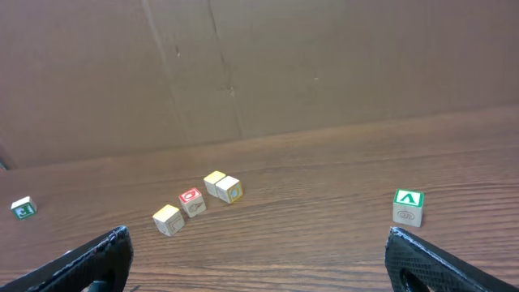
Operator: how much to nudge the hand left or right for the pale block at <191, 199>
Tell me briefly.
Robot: Something like 0.104 m to the left.
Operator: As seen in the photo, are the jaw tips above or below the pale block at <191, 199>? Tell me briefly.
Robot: In the photo, the jaw tips are below the pale block at <191, 199>.
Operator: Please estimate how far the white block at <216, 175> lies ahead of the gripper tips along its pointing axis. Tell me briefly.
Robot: Close to 0.323 m.
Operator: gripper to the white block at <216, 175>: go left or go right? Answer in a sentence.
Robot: Pretty sure it's left.
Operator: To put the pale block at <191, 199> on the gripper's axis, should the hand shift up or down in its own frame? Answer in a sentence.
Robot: In the end effector's frame, the vertical direction toward the pale block at <191, 199> is down.
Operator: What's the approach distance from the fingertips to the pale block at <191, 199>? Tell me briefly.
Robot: Around 0.267 m to go.
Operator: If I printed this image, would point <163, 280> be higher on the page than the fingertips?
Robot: No.
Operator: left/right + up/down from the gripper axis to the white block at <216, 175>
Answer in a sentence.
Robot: Move the gripper 0.072 m to the left and 0.168 m down.
